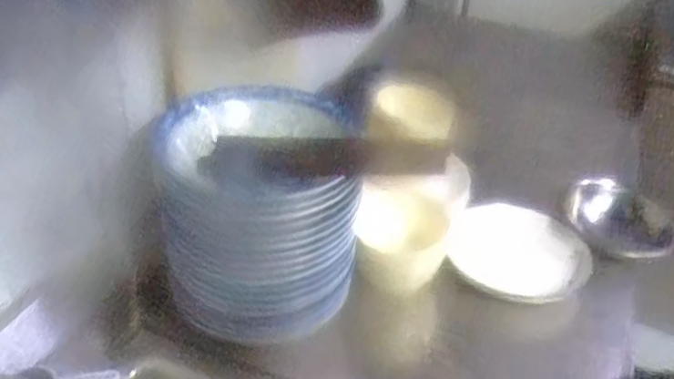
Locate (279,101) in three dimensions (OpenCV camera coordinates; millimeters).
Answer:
(-57, -87, 608)

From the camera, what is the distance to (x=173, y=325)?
0.672 m

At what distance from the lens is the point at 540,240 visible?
2.387 feet

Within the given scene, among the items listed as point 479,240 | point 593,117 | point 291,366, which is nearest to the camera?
point 291,366

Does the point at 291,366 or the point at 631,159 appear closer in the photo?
the point at 291,366

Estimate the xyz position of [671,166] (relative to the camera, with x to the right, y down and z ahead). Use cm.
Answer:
(49.2, -3.4, 90.2)

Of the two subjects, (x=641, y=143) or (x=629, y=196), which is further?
(x=641, y=143)

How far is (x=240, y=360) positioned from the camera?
633 mm

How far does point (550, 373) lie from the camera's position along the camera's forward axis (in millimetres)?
628

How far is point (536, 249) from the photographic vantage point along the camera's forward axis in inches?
28.68

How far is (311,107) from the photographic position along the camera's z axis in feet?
2.021

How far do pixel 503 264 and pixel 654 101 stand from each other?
333 mm

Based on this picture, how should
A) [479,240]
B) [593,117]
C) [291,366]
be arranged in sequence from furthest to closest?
[593,117] → [479,240] → [291,366]

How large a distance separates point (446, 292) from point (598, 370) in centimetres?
17.5

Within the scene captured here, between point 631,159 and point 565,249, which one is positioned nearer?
point 565,249

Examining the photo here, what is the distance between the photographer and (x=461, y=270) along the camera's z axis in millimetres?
732

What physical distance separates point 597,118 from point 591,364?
0.399m

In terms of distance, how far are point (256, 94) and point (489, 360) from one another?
0.365 metres

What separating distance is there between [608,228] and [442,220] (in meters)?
0.219

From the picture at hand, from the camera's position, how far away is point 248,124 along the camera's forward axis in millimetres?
627

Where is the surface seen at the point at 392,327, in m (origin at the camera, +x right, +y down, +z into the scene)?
(0.059, 0.148, 0.660)

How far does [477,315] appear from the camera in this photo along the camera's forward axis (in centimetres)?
67.1

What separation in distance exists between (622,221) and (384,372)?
36.8cm
